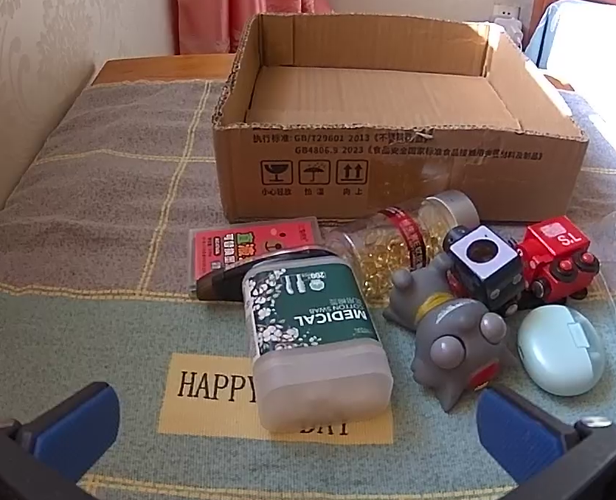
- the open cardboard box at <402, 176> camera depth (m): 0.355
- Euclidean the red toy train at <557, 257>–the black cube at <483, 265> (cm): 6.7
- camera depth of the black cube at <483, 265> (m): 0.281
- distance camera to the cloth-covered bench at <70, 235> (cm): 36.3
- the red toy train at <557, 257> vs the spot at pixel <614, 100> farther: spot at pixel <614, 100>
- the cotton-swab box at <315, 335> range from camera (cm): 25.9
